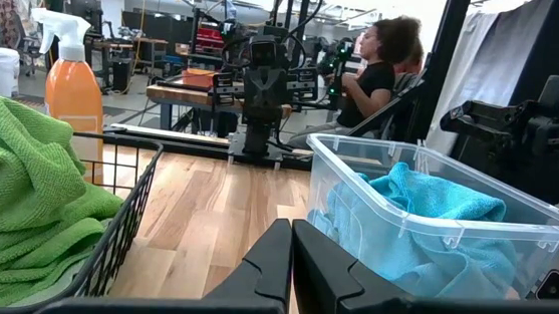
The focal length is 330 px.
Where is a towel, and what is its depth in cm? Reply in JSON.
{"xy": [24, 211], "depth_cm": 22.9}
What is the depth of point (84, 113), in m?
0.48
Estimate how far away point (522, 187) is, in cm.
75.4
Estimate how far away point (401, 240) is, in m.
0.27
